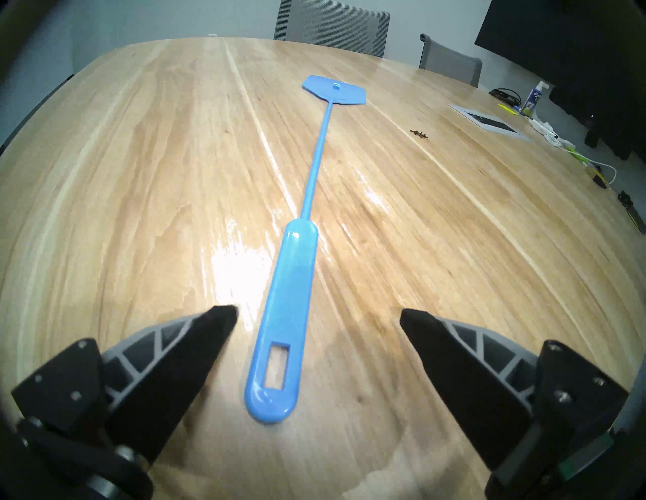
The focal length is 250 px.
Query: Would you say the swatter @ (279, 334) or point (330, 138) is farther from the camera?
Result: point (330, 138)
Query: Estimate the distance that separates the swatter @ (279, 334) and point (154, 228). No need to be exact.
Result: 100 mm
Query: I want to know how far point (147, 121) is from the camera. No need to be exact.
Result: 217 mm
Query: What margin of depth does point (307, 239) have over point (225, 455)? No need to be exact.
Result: 72 mm
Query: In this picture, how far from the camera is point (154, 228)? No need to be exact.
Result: 139 mm
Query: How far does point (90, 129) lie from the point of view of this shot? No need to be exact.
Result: 194 mm
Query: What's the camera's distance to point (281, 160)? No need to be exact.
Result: 213 mm
